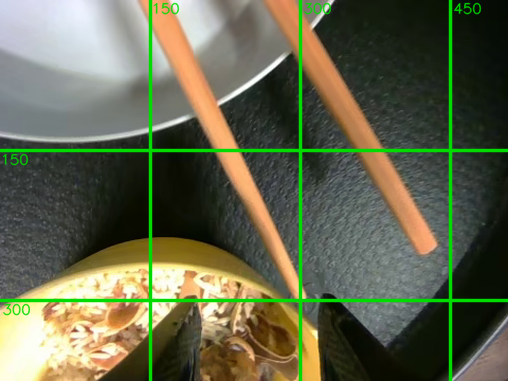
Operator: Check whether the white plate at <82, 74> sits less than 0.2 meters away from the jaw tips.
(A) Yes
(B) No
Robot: A
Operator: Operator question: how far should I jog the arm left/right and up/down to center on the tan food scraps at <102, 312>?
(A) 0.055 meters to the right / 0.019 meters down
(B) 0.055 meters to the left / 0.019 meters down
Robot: B
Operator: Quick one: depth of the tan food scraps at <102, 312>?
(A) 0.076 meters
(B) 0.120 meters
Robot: B
